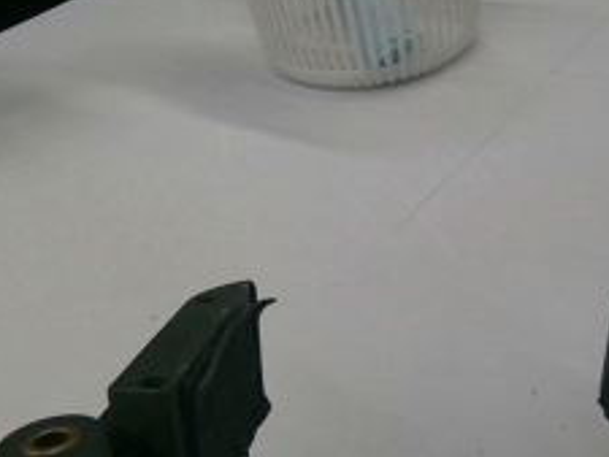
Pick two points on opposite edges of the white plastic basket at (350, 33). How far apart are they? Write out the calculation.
Real size ≈ 11.4 cm
Edge pixels: (261, 35), (475, 35)
Apparent size = 475 - 261 = 214 px
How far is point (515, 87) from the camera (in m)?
0.278
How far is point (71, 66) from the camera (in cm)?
41.7
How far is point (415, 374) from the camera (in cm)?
16.9
